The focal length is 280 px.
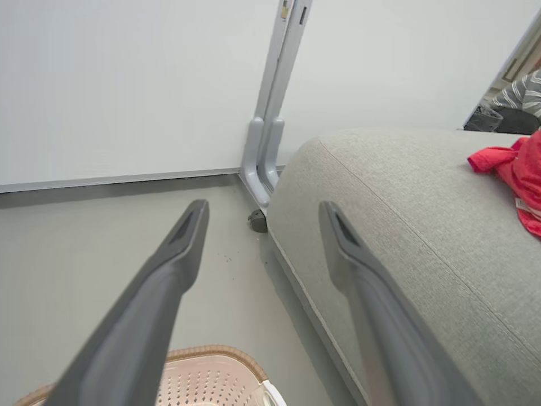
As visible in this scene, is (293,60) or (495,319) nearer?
(495,319)

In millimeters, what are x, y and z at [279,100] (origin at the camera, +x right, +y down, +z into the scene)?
(23, -263, 701)

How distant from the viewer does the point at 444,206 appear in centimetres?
36.2

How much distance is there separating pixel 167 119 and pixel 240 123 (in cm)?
18.2

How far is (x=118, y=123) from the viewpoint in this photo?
0.554 meters

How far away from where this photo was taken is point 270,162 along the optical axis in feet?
2.631

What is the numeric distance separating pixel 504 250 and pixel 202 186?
2.217 feet

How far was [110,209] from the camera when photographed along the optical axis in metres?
0.652

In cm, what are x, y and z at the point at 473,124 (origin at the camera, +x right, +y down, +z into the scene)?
(89.7, -34.8, 123.7)

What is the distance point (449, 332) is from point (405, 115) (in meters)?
0.861

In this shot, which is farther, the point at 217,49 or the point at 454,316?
the point at 217,49

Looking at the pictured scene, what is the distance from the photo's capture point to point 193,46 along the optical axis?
1.734 ft

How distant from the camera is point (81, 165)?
1.881 ft

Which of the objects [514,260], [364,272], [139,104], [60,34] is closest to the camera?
[364,272]

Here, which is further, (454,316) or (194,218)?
(454,316)

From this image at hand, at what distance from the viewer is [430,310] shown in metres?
0.306

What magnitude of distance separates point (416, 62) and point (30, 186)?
3.497ft

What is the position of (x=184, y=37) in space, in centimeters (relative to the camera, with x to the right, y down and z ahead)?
(-16.5, -31.9, 51.0)

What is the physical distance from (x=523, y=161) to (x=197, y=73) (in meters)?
0.568

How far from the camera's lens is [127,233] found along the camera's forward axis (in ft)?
2.020

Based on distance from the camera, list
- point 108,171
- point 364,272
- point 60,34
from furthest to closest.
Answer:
point 108,171 → point 60,34 → point 364,272

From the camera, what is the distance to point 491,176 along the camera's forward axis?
17.37 inches

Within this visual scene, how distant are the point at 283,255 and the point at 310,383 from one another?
0.737 ft
